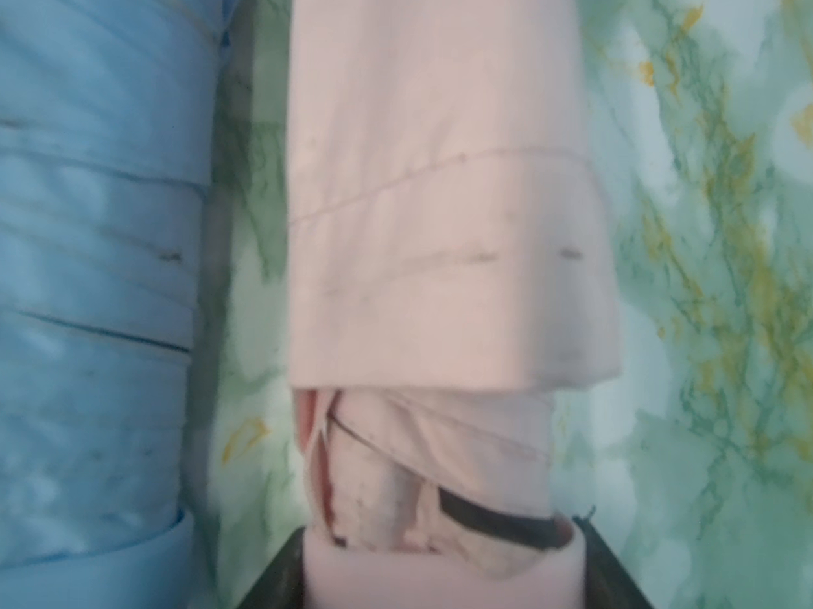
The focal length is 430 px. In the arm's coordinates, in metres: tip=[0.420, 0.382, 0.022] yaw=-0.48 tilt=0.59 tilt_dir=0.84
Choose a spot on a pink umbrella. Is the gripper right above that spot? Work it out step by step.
Pink umbrella: pixel (450, 460)
Spot straight below the gripper: (426, 551)
Gap right in the picture ≈ -0.001 m
Gap up in the picture ≈ 0.024 m
Picture right, in the arm's axes = (cos(yaw), sin(yaw)) = (cos(-0.48), sin(-0.48)) = (0.887, -0.462)
Picture up, in the arm's axes = (-sin(yaw), cos(yaw)) = (0.462, 0.887)
Move = gap right × picture right + gap up × picture up = -0.001 × (0.887, -0.462) + 0.024 × (0.462, 0.887) = (0.010, 0.022) m
Target = tip + move = (0.420, 0.382) + (0.010, 0.022) = (0.430, 0.404) m
Distance to move = √(0.010² + 0.022²) = 0.024 m
Lined up (within 0.02 m)? 0.024 ≥ 0.02, so no
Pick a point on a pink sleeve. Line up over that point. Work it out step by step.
Pink sleeve: pixel (450, 194)
Spot straight below the gripper: (426, 551)
Gap right in the picture ≈ -0.002 m
Gap up in the picture ≈ 0.063 m
Picture right, in the arm's axes = (cos(yaw), sin(yaw)) = (cos(-0.48), sin(-0.48)) = (0.887, -0.462)
Picture up, in the arm's axes = (-sin(yaw), cos(yaw)) = (0.462, 0.887)
Move = gap right × picture right + gap up × picture up = -0.002 × (0.887, -0.462) + 0.063 × (0.462, 0.887) = (0.027, 0.057) m
Target = tip + move = (0.420, 0.382) + (0.027, 0.057) = (0.447, 0.439) m
Distance to move = √(0.027² + 0.057²) = 0.063 m
Lined up to begin with (within 0.02 m)? 0.063 ≥ 0.02, so no
